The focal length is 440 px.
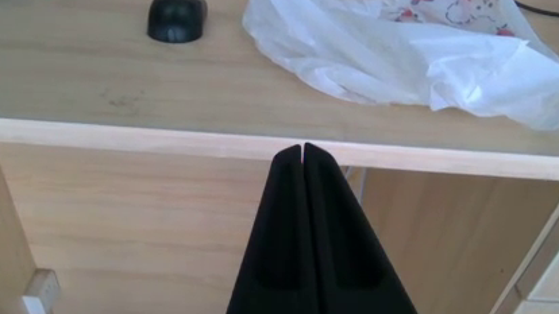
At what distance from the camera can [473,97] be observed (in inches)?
9.92

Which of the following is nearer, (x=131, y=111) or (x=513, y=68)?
(x=513, y=68)

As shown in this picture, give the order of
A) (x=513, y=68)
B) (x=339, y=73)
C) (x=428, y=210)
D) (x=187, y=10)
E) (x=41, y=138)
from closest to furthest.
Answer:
(x=513, y=68)
(x=41, y=138)
(x=339, y=73)
(x=187, y=10)
(x=428, y=210)

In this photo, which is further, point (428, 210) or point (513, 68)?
point (428, 210)

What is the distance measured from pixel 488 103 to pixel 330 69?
10.9 cm

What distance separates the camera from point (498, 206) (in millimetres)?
409

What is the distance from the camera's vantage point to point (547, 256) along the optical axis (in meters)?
0.349

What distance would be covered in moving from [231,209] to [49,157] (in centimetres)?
38.0

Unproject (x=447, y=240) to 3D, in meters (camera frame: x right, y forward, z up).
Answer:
(0.195, 0.508, -0.097)

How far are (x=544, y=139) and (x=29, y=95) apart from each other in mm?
355

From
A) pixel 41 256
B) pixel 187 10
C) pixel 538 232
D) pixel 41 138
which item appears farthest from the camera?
pixel 41 256

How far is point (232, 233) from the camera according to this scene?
0.975 meters

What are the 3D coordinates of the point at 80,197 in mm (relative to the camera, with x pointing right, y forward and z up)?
(-422, 923, -87)

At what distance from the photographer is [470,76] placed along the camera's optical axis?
0.242 meters

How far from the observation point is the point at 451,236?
0.498m

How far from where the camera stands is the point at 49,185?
2.969ft

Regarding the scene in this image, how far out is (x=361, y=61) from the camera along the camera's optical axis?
30.7cm

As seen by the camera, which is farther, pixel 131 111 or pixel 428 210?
pixel 428 210

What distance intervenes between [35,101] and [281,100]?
16.8cm

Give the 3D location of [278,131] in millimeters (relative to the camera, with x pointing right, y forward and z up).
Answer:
(0, 281, 16)

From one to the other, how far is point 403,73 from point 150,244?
33.43 inches

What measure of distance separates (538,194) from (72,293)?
110.2 centimetres

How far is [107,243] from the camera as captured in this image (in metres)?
1.001
